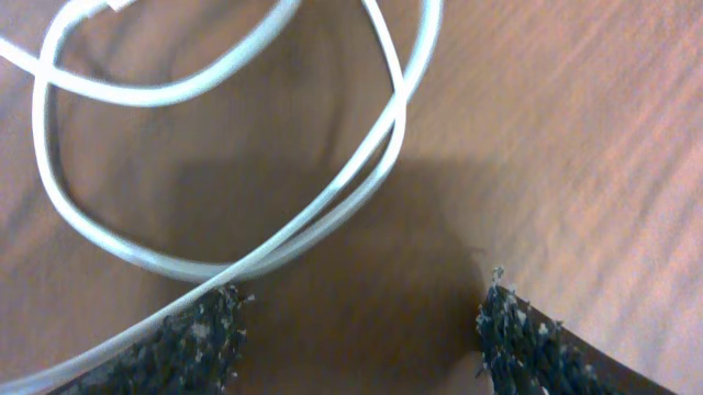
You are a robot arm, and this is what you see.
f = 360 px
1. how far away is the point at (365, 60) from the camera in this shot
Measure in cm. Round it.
approximately 11 cm
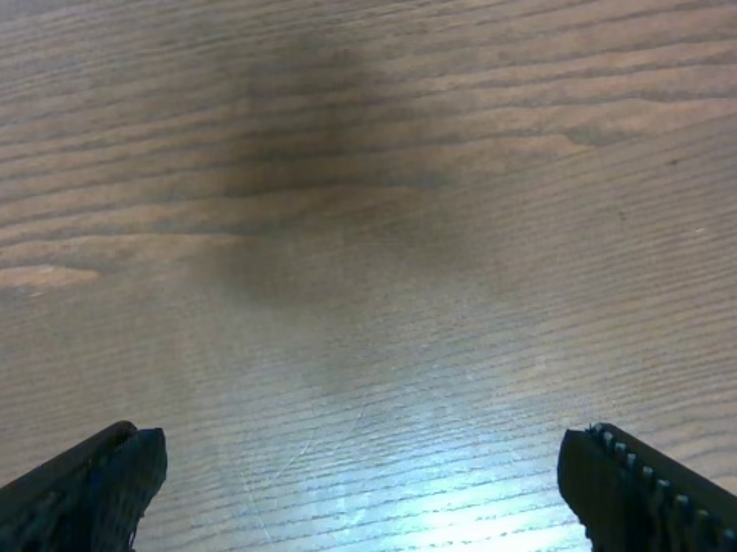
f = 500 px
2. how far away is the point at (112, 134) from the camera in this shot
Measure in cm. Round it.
approximately 25 cm
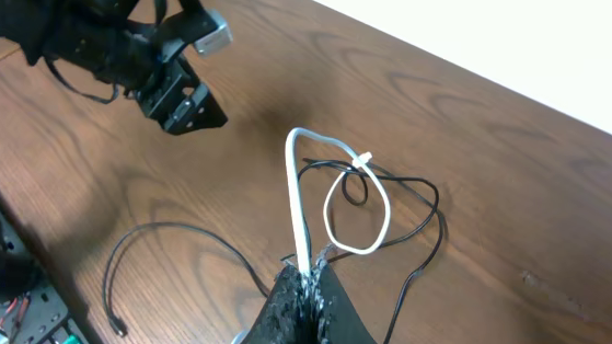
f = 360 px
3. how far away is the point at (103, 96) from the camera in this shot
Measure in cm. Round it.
approximately 70 cm
